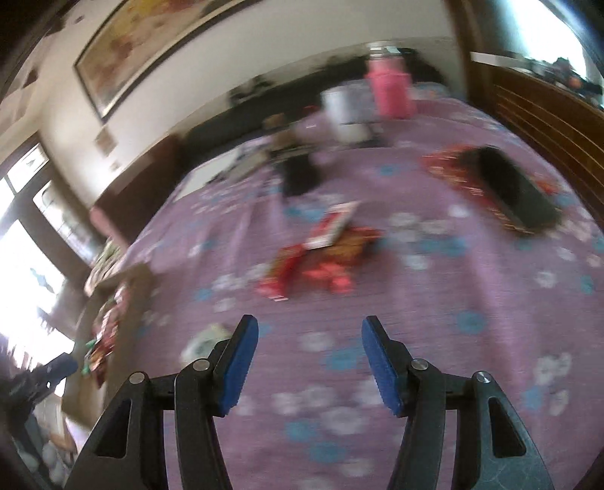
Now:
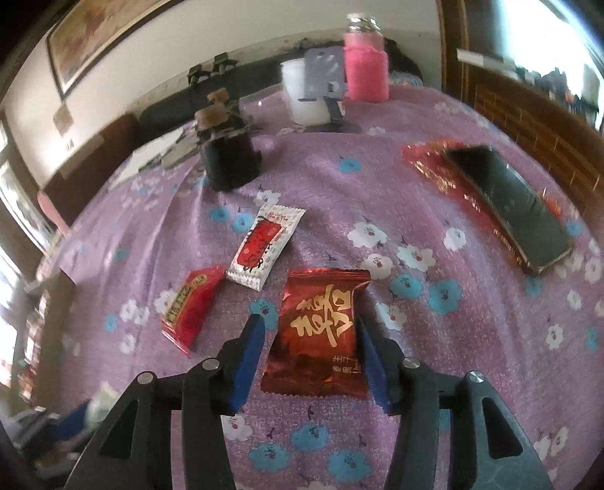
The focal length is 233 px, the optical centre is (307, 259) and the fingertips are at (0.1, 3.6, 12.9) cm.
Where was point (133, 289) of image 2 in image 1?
[225, 267]
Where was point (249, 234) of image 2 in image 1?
[321, 221]
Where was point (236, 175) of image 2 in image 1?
[303, 183]
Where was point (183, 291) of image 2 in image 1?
[274, 262]
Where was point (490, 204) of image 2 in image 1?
[490, 190]
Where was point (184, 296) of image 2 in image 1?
[275, 264]
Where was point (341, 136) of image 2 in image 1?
[378, 150]
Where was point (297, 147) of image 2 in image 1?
[347, 160]
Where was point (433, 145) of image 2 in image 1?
[449, 152]
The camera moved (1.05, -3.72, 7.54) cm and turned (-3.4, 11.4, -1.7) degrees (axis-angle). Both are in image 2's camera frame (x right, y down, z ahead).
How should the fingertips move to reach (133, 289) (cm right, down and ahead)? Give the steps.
In image 1: (225, 267)
Lens distortion: too large to triangulate
Depth by eye ≈ 17.2 cm
Right of the camera ≈ -16.3 cm
Down from the camera ≈ 2.8 cm
Offset = (right, down, depth) - fingertips = (-16.3, 2.8, 17.2) - (0.1, 3.6, 12.9) = (-16.4, -0.8, 4.3) cm
Is that point where the fingertips would close? no
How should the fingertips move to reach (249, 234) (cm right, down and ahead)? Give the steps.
In image 1: (321, 221)
Lens distortion: small
Without the rotation = (321, 221) rotated by (3.4, -11.4, 1.7) degrees = (276, 206)
Shift in y = 206 - 234 = -28 px
Pixels from centre = 206 - 259 = -53 px
Depth = (focal length × move down - pixels from centre × move ahead) / shift = (233 × (-3.72) - (-53) × 7.54) / (-28) = (-866.76 - (-399.62)) / (-28) = -467.14 / (-28) = 16.7 cm
Right of the camera = (x - centre x) × depth / focal length = (249 - 307) × 16.7 / 233 = -4.2 cm
Down from the camera = (y - centre y) × depth / focal length = (234 - 259) × 16.7 / 233 = -1.8 cm
Offset = (right, down, depth) - fingertips = (-4.2, -1.8, 16.7) - (0.1, 3.6, 12.9) = (-4.3, -5.4, 3.8) cm
Is that point where the fingertips would close? no
